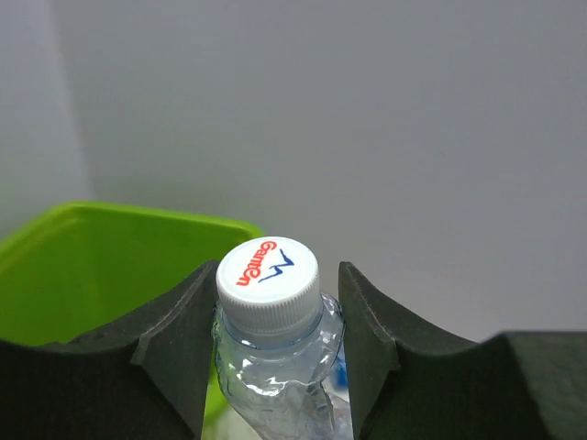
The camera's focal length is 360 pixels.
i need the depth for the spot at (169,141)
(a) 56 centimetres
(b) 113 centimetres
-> a
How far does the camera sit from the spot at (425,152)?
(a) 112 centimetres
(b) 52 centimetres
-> b
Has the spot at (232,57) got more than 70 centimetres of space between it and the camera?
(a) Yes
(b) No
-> b
